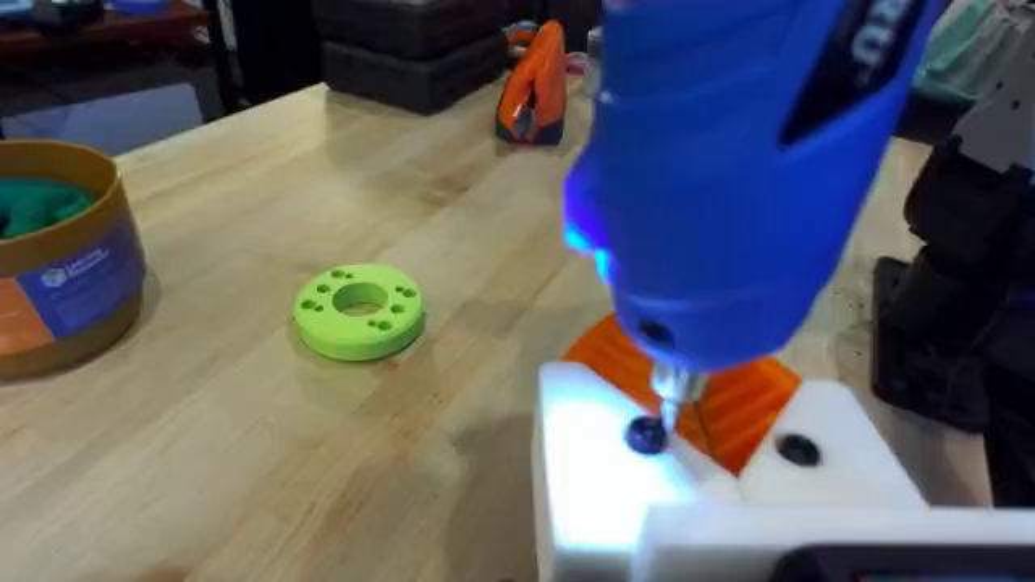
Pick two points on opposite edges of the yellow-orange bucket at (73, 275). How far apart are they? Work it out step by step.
Physical size ~ 14.7 cm
Edges: (73, 144), (73, 364)
Apparent size = 364 - 144 = 220 px
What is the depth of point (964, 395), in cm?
40.6
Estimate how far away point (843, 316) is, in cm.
48.3
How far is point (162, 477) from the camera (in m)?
0.31
